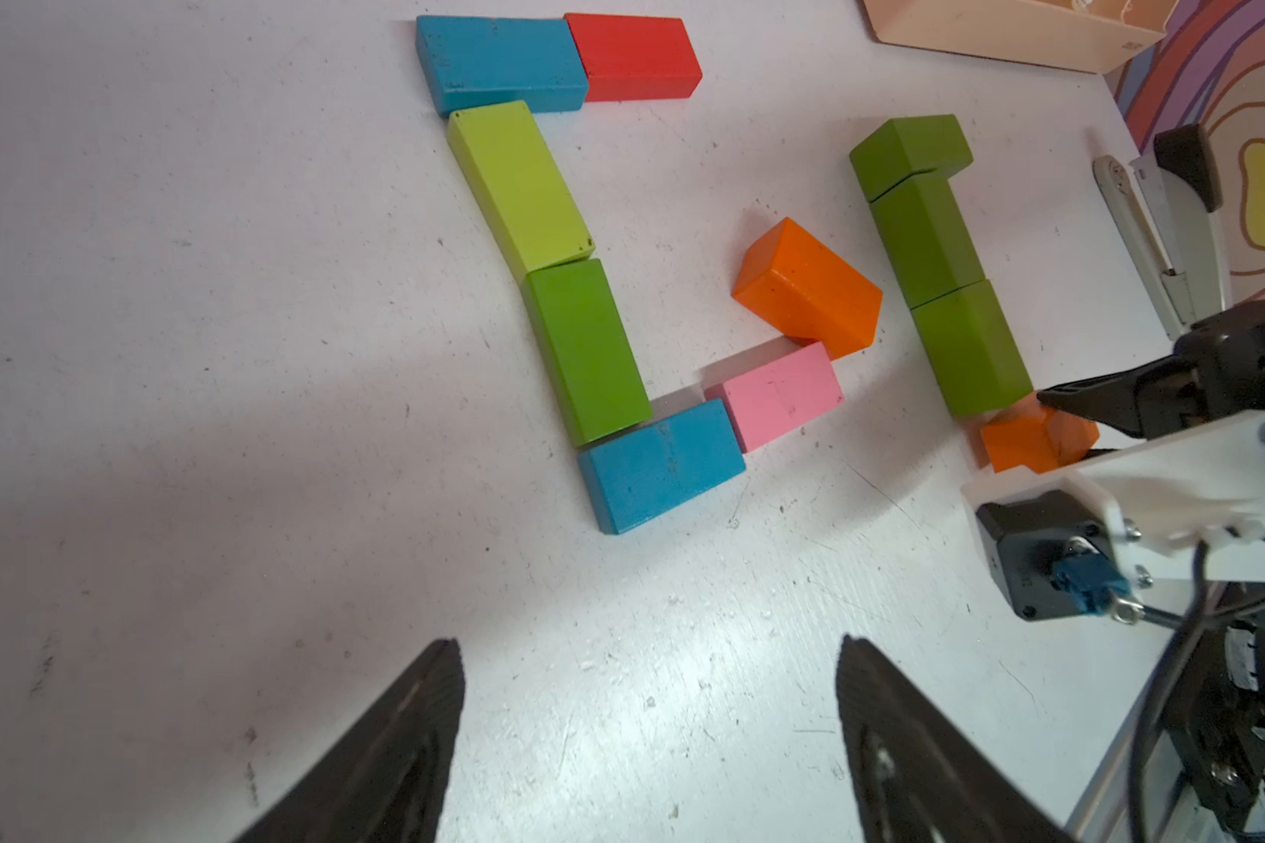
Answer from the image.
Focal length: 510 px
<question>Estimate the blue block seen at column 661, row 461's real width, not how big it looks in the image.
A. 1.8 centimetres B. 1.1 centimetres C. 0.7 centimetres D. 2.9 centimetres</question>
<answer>D</answer>
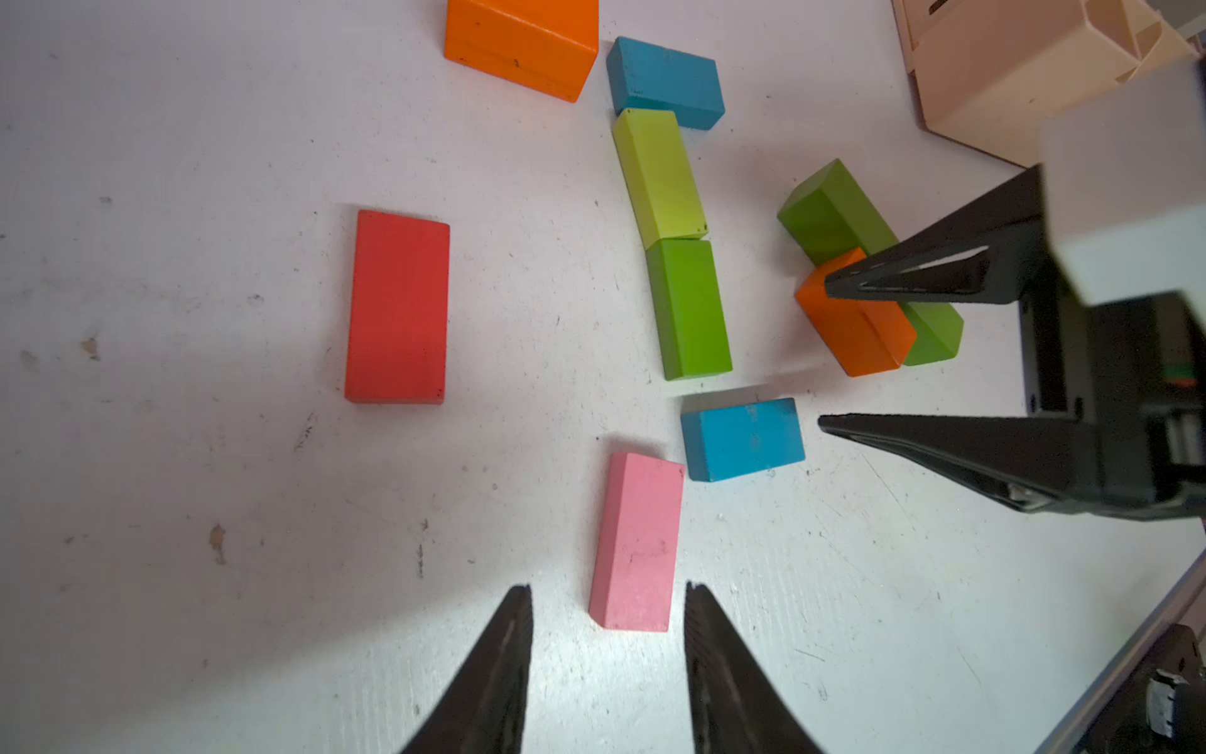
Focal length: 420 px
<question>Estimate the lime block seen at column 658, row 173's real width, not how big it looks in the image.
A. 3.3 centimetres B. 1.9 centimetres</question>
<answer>A</answer>
